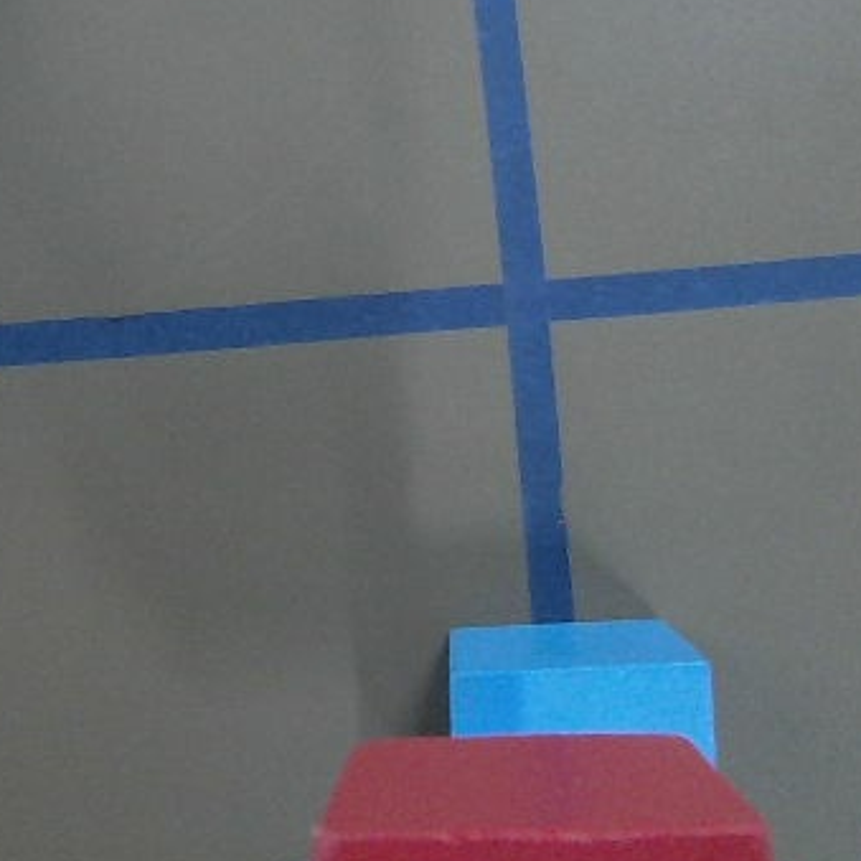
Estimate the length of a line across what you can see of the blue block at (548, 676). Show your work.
Actual span ≈ 4.9 cm
Opposite edges: (449, 666), (712, 694)
Apparent span = sqrt((712 - 449)^2 + (694 - 666)^2) = 264 px
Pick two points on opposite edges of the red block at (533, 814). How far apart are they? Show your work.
Actual span ≈ 5.3 cm
Opposite edges: (326, 814), (758, 814)
Apparent span = 758 - 326 = 432 px
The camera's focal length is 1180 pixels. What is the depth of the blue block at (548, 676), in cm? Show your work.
Distance = focal length * actual span / apparent span = 1180 * 4.9 / 264 = 21.9 cm
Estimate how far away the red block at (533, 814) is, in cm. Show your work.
Distance = focal length * actual span / apparent span = 1180 * 5.3 / 432 = 14.5 cm
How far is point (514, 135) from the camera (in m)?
0.279
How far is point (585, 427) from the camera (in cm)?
27.2
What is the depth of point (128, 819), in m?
0.263
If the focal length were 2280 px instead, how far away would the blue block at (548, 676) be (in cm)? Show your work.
Distance = focal length * actual span / apparent span = 2280 * 4.9 / 264 = 42.3 cm
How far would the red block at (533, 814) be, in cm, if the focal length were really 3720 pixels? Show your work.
Distance = focal length * actual span / apparent span = 3720 * 5.3 / 432 = 45.6 cm
